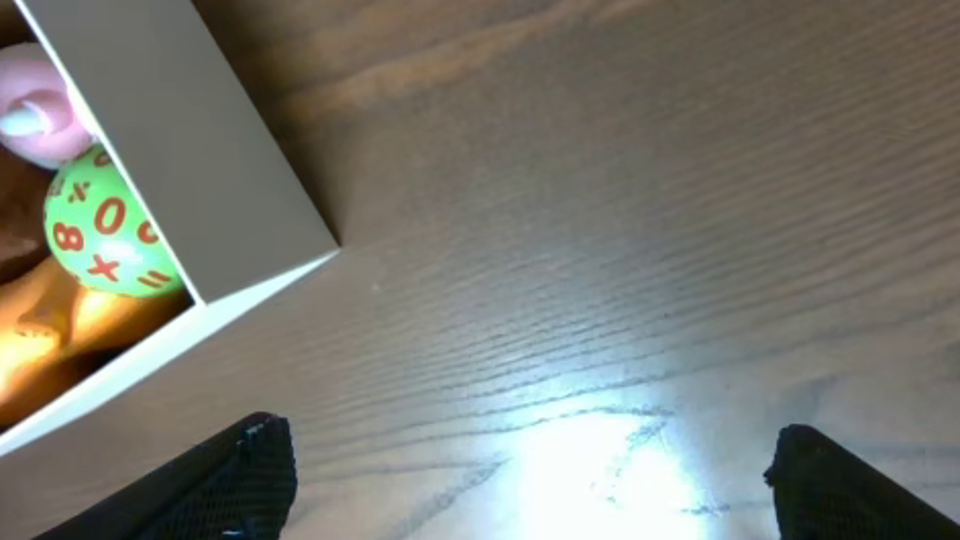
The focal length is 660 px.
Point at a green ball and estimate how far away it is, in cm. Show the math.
Pixel: (111, 251)
Endpoints: (60, 171), (140, 296)
Size in pixels = √((140 − 60)² + (296 − 171)²) = 148 px
Real size ≈ 5.5 cm
Depth = focal length × real size / size in pixels = 660 × 5.5 / 148 = 24.5 cm
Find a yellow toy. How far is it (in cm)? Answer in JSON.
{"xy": [7, 347], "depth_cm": 29.1}
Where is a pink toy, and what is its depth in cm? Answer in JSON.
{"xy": [29, 106], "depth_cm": 28.4}
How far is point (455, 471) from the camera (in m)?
0.332
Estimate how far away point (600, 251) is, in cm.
30.1
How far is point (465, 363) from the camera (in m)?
0.322
